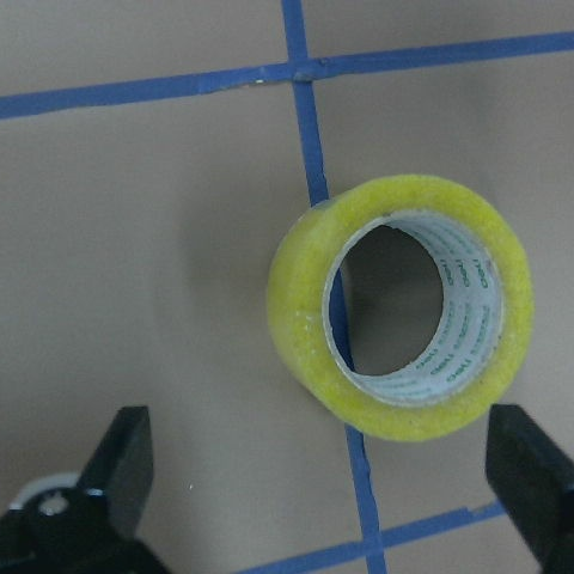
1. vertical offset of the tape seen at [298, 324] from the tool axis in the gripper's frame? (Unit: m) Leave out the unit. Positive means down.
-0.011
2. lateral delta fingertips to the tape seen at [298, 324]
(Unit: m) Leave out the unit. Use signs: + is right.
-0.005
3. From the tips of the fingers, how far forward along the approach axis is the tape seen at [298, 324]? (Unit: m) Leave out the unit.
0.060
